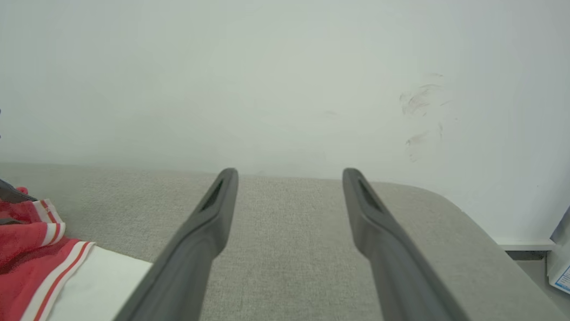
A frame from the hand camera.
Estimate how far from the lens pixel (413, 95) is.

The camera is 55.5cm from pixel (413, 95).

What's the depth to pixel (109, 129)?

It's 56.9cm away.

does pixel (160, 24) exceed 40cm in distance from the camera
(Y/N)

Y

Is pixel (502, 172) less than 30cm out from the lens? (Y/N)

N

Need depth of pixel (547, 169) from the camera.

About 64.8cm from the camera.

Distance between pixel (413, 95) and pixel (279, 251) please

About 46.2cm, straight-line.

